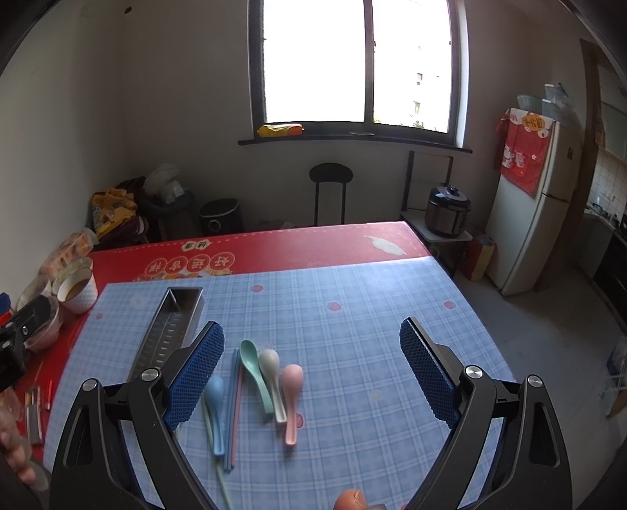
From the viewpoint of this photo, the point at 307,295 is 53 cm away.
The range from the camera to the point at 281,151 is 127 cm.
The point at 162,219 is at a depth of 118 cm.
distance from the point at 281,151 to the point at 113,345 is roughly 123 cm
